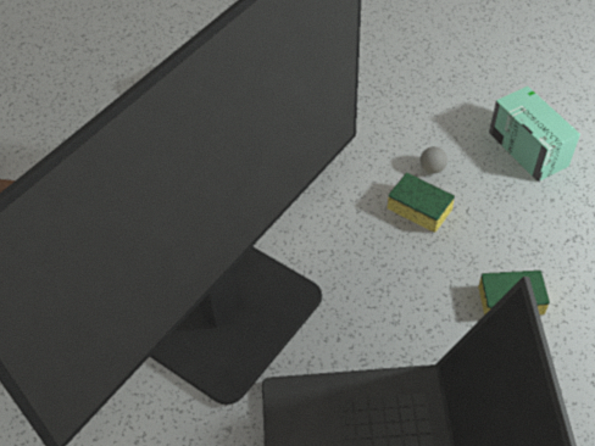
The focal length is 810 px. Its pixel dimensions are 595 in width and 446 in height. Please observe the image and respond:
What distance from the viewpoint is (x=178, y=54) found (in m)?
0.738

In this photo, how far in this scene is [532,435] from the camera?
0.838 m

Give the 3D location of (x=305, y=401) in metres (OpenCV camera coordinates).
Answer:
(0.010, 0.227, 1.029)

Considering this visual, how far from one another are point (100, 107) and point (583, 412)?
35.45 inches

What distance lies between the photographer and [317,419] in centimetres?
101.3

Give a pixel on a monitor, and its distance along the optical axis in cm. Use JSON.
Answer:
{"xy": [170, 207], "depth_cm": 84.3}

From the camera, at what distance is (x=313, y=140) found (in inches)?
41.64

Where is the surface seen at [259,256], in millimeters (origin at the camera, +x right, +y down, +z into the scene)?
(-55, 48, 1174)

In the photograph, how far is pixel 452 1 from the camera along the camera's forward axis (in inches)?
60.58

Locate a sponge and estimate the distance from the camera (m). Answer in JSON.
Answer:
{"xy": [421, 201], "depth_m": 1.196}

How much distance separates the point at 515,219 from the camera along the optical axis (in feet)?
3.980

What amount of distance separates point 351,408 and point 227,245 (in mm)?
260

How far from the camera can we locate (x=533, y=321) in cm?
87.1

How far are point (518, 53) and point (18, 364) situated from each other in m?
1.046

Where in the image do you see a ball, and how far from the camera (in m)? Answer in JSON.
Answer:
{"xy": [433, 160], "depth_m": 1.242}

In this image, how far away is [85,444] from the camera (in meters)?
1.017
